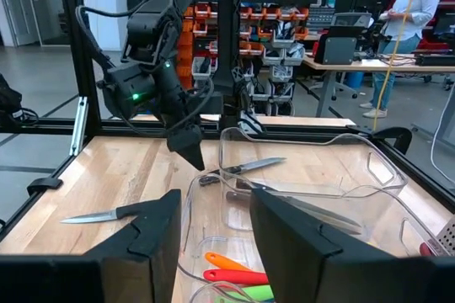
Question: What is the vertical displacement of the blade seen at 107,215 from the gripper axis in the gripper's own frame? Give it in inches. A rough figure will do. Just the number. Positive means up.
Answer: -8

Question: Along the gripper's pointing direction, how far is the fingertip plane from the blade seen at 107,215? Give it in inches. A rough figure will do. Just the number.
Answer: 11

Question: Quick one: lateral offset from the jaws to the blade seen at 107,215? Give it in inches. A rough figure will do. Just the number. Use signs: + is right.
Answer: -6

